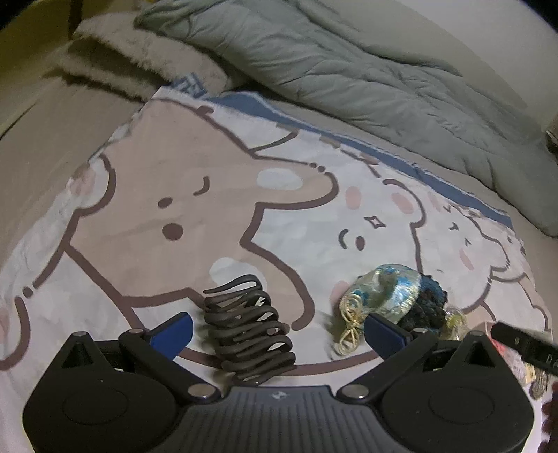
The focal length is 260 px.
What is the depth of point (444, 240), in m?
0.407
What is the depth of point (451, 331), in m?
0.248
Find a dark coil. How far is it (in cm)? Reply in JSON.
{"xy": [254, 346], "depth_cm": 20.6}
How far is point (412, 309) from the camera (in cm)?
25.5
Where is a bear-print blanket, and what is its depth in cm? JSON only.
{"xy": [200, 194], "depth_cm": 32.4}
